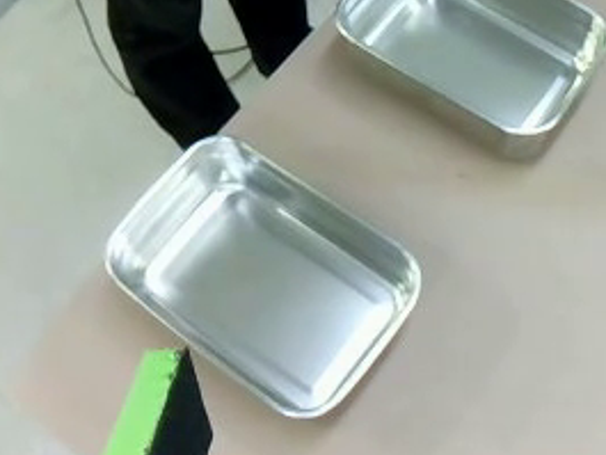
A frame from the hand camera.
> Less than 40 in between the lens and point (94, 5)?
no
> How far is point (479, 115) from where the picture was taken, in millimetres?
Around 550 mm.
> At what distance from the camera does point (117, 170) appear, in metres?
Roughly 1.682 m.
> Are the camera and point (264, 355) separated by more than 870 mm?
no
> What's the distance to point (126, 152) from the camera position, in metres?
Maybe 1.695 m.
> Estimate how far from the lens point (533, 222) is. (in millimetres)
Its depth is about 570 mm.
